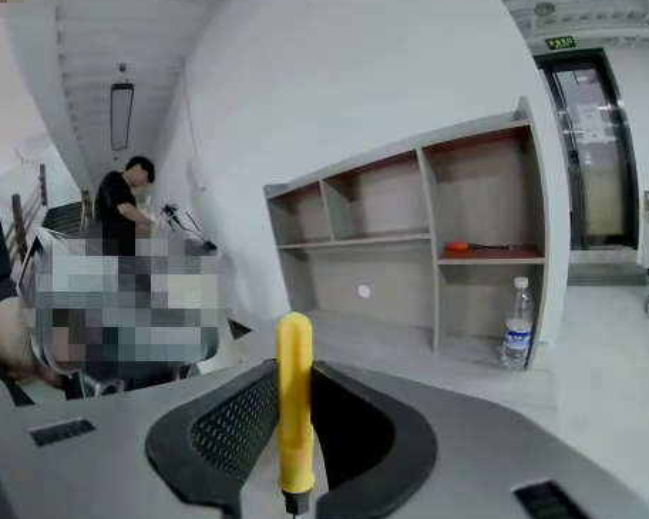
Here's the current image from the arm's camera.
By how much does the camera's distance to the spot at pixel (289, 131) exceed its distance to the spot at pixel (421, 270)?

0.163 m

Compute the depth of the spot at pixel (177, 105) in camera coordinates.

1.505 m

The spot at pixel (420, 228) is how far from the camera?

0.630 m

